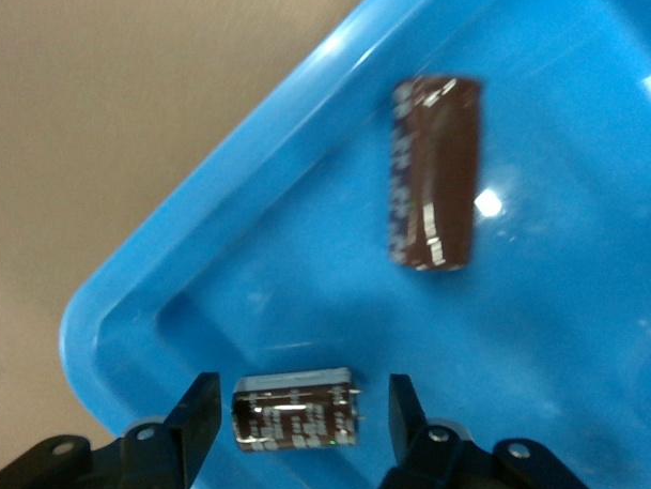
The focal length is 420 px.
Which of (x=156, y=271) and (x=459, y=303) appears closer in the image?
(x=156, y=271)

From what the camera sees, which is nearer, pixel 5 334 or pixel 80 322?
pixel 80 322

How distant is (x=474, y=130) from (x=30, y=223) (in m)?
0.180

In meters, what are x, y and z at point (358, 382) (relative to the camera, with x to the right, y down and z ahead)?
(0.014, 0.058, 0.174)

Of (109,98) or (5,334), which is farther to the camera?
(5,334)

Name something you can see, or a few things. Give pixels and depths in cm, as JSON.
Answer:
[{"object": "capacitor", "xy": [296, 409], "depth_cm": 15.2}]

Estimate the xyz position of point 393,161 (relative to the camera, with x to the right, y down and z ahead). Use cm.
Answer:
(2.4, -2.9, 14.2)

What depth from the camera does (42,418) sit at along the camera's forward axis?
19.5cm

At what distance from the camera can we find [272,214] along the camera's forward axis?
16.1 centimetres

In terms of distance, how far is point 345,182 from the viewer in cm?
15.7

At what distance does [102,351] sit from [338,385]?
87 millimetres

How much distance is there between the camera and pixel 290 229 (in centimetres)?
16.2

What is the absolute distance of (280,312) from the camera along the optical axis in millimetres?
170

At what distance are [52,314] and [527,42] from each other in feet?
0.722

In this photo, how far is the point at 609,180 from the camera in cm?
15.0

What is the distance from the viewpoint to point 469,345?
16.7 centimetres

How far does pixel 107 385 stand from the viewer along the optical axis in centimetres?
15.2

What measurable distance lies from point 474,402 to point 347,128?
4.86 inches
